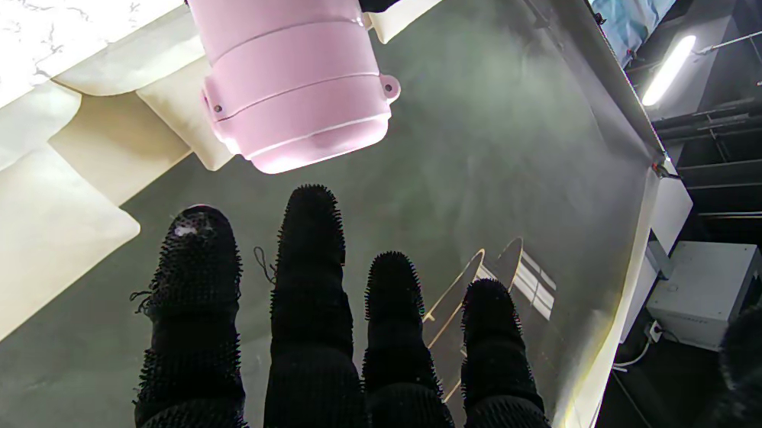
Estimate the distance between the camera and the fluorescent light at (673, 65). 350.6 cm
